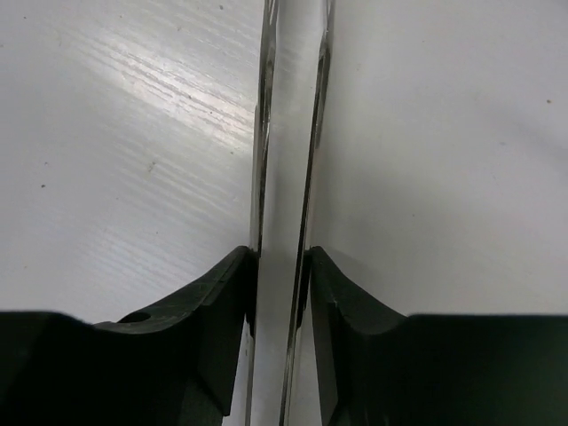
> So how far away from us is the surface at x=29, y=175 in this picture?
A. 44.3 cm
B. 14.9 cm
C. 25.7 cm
B. 14.9 cm
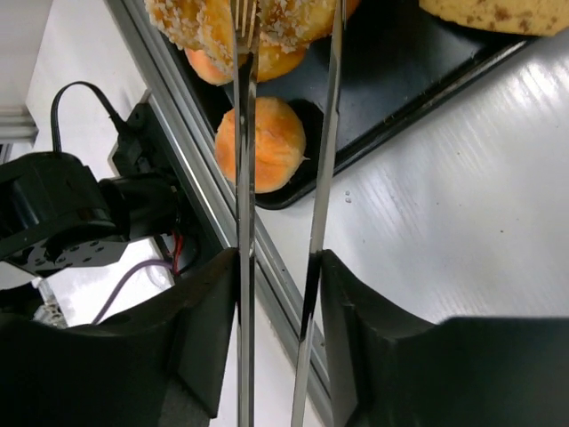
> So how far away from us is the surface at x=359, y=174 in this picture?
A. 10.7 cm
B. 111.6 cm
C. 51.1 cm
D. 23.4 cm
D. 23.4 cm
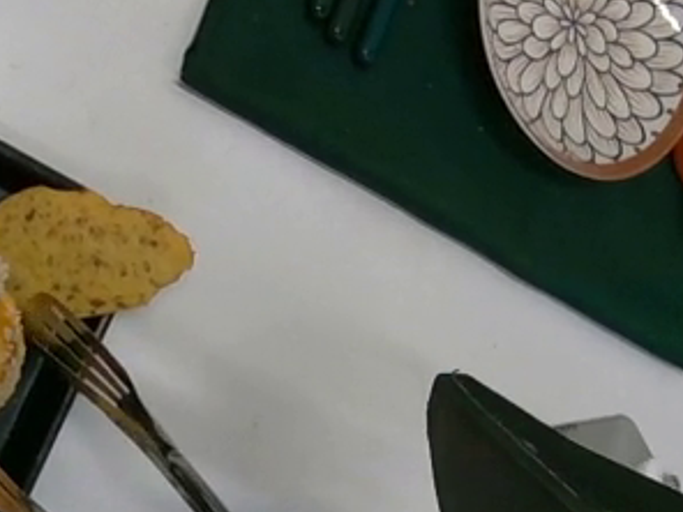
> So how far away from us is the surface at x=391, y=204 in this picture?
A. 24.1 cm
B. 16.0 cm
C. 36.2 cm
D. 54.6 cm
D. 54.6 cm
